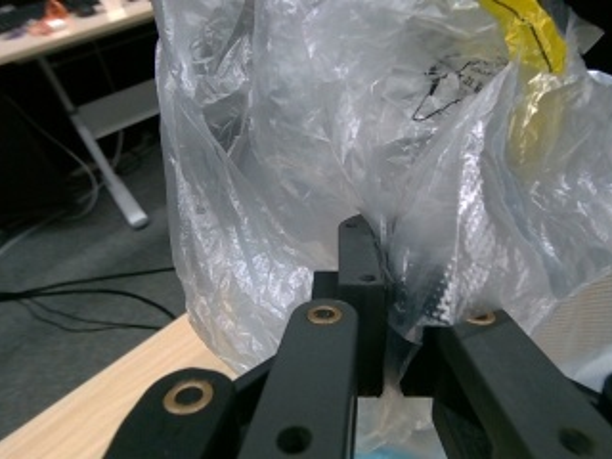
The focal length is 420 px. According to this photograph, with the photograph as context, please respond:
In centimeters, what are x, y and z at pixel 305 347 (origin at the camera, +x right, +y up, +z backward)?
(0.0, -1.8, -6.5)

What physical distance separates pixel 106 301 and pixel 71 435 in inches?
43.10

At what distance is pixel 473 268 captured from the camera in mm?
75

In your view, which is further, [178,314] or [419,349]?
[178,314]

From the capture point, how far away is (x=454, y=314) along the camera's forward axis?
0.240ft

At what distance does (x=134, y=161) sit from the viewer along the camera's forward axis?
2.104m

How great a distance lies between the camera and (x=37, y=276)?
1.594 m

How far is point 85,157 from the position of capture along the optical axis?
6.375 feet

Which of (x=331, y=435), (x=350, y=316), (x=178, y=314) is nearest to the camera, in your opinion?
(x=331, y=435)

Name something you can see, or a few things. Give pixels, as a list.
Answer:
- clear bag (318, 152)

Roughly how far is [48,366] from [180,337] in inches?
40.86

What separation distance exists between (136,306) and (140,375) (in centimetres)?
100.1

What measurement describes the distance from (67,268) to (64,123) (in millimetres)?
623

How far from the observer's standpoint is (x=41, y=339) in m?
1.373

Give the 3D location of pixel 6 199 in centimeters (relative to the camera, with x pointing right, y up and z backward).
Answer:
(-114.2, 11.4, -168.2)

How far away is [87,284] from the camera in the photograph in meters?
1.523

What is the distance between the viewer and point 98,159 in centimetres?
178.0

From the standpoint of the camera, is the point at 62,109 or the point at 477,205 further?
the point at 62,109
